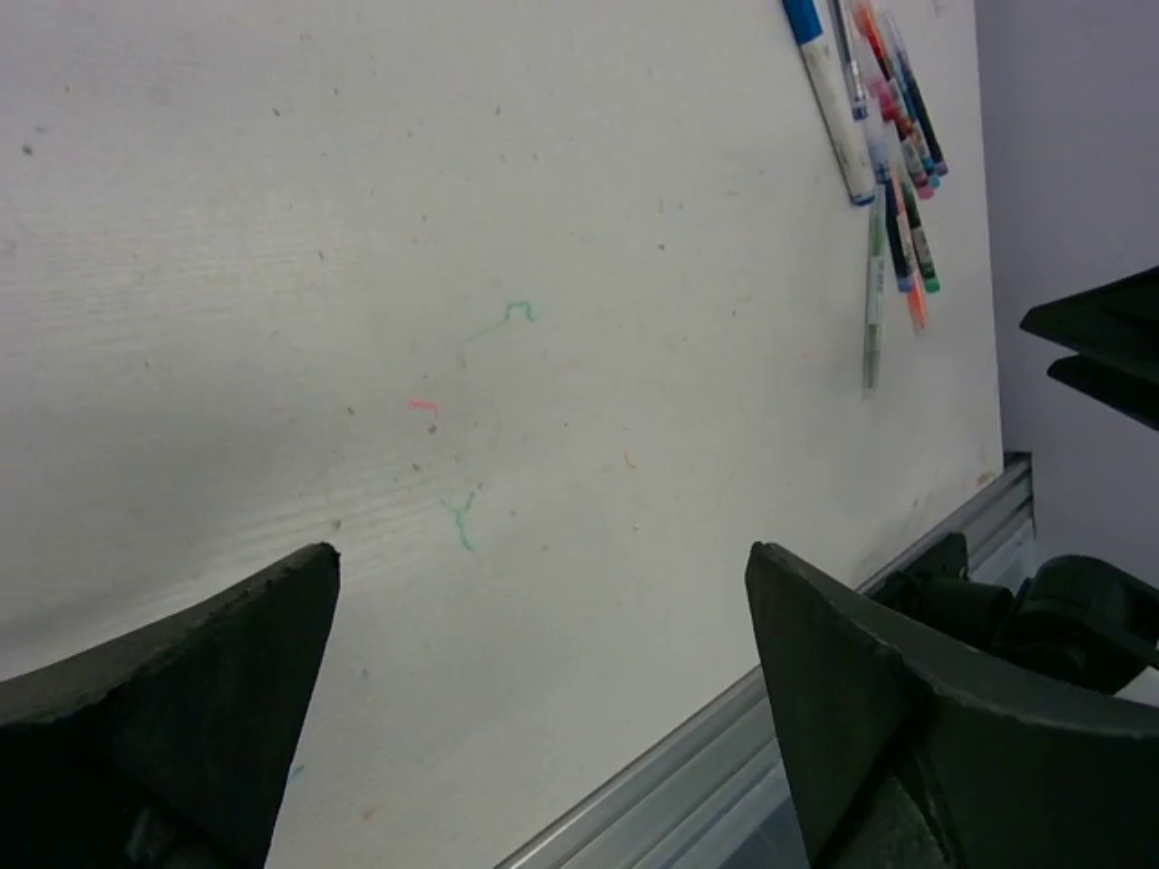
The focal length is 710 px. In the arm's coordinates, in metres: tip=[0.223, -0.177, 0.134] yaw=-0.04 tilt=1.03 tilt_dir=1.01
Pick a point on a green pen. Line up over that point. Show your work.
Green pen: pixel (875, 279)
Where the gripper would land: (327, 509)
Gap right in the picture: about 0.393 m
Gap up in the picture: about 0.140 m
Picture right, in the arm's axes = (cos(yaw), sin(yaw)) = (cos(-0.04), sin(-0.04)) = (0.999, -0.040)
Picture up, in the arm's axes = (-sin(yaw), cos(yaw)) = (0.040, 0.999)
Move = gap right * picture right + gap up * picture up = 0.393 * (0.999, -0.040) + 0.140 * (0.040, 0.999) = (0.398, 0.124) m
Target = tip + move = (0.223, -0.177) + (0.398, 0.124) = (0.621, -0.053) m
Distance to move = sqrt(0.398^2 + 0.124^2) = 0.417 m
Lined up to begin with (within 0.02 m)? 0.417 >= 0.02, so no
